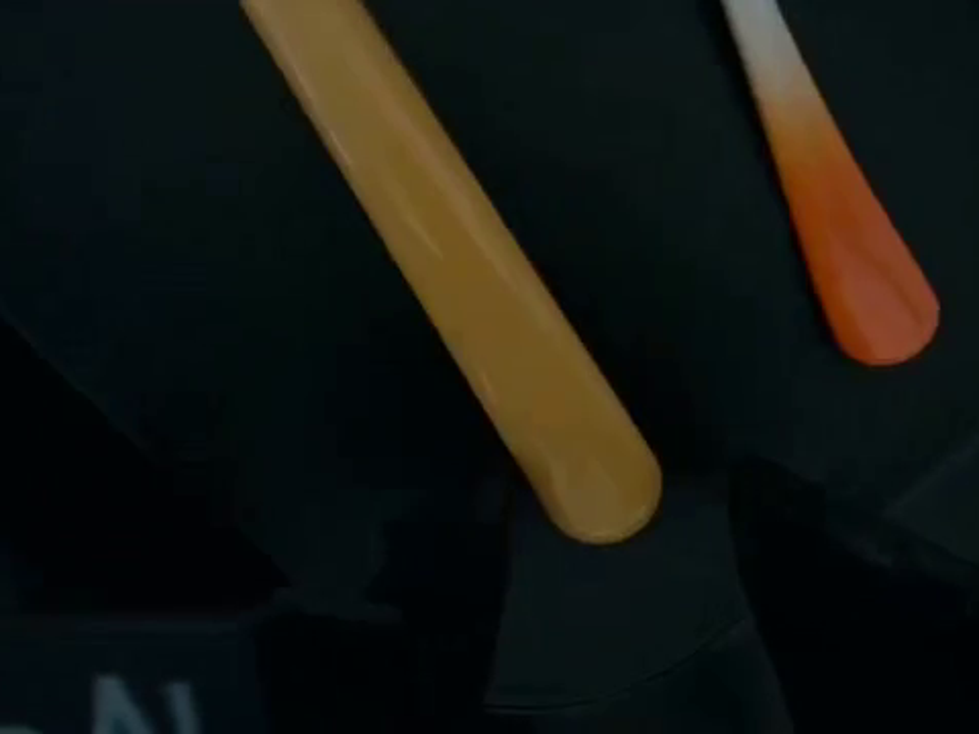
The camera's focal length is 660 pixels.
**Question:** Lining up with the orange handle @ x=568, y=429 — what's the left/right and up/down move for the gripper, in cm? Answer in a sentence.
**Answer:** Move 1.0 cm left and 1.6 cm up.

